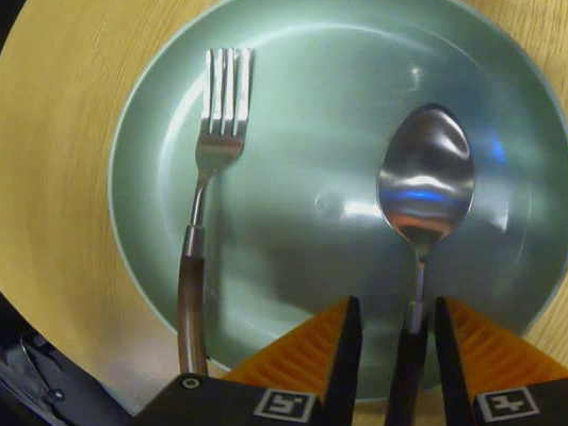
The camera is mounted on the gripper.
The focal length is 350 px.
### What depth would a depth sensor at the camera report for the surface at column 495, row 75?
About 4.5 inches.

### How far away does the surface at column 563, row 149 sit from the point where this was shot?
About 3.9 inches.

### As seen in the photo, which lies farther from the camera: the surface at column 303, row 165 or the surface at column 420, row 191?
The surface at column 303, row 165.

